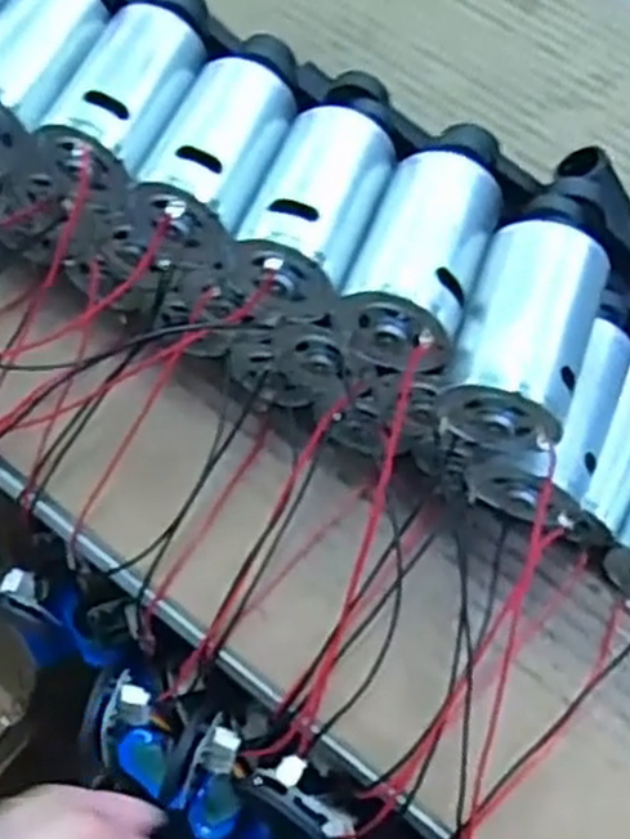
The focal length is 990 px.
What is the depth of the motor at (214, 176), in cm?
30.8
